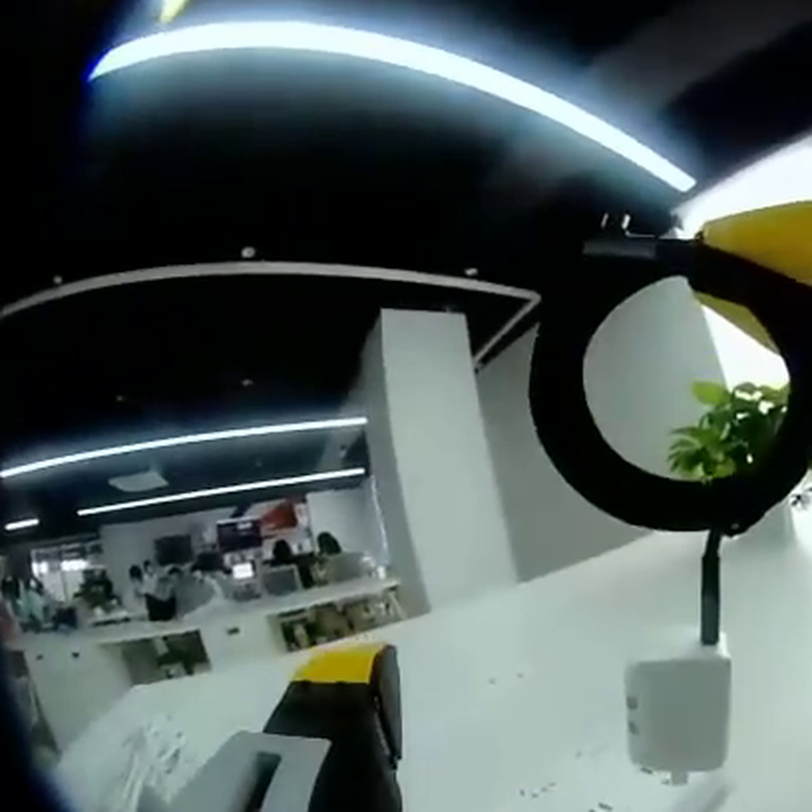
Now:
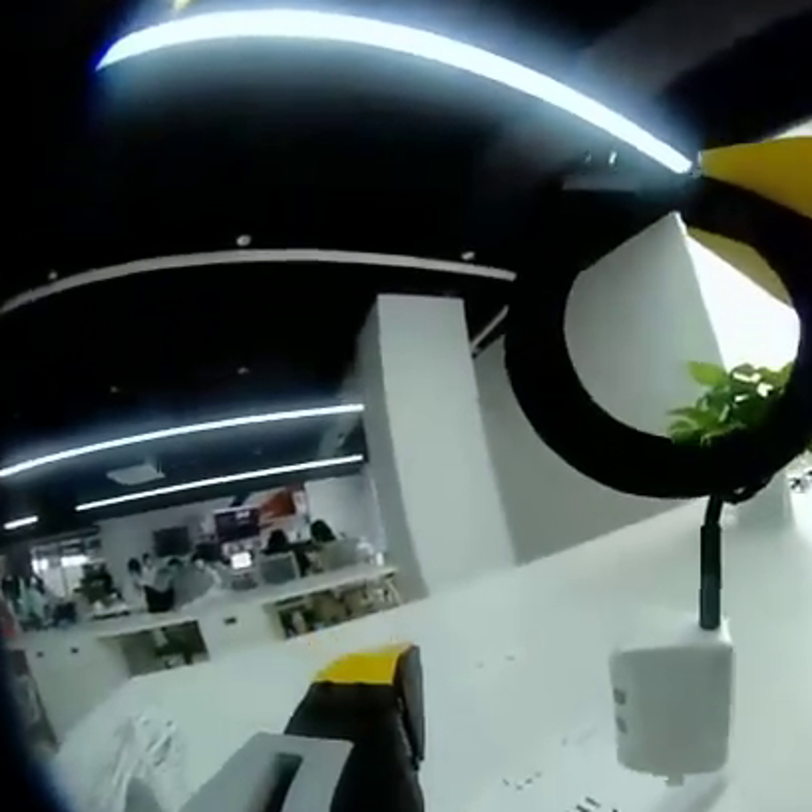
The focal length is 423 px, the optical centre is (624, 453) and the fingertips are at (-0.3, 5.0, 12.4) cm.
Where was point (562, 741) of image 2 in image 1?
[575, 754]
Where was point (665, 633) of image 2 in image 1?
[672, 647]
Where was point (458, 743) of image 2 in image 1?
[471, 756]
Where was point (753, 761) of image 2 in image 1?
[753, 769]
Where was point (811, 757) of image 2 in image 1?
out of view
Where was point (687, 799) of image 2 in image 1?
[694, 807]
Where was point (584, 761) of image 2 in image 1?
[596, 772]
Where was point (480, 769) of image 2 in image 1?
[495, 780]
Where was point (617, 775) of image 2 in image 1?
[629, 784]
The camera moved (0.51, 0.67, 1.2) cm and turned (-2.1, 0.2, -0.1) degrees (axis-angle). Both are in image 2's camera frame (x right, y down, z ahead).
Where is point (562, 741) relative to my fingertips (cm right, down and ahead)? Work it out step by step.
Same point in image 1: (575, 754)
Lens distortion: too large to triangulate
Depth ~ 23.6 cm
Right of the camera ~ -4.2 cm
Down from the camera ~ 19.5 cm
From the fingertips = (right, down, depth) - fingertips = (-4.2, 19.5, 23.6) - (-0.3, 5.0, 12.4) = (-3.9, 14.5, 11.2) cm
Is that point where the fingertips would close? no
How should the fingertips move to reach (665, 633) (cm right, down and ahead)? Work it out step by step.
Same point in image 1: (672, 647)
Lens distortion: too large to triangulate
Depth ~ 11.7 cm
Right of the camera ~ 1.2 cm
Down from the camera ~ 5.3 cm
From the fingertips = (right, down, depth) - fingertips = (1.2, 5.3, 11.7) - (-0.3, 5.0, 12.4) = (1.5, 0.3, -0.7) cm
Is that point where the fingertips would close? yes
